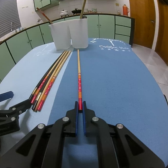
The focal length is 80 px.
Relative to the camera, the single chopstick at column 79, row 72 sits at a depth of 18.4 centimetres.
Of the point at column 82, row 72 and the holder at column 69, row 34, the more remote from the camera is the holder at column 69, row 34.
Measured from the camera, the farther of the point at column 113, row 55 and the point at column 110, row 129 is the point at column 113, row 55.
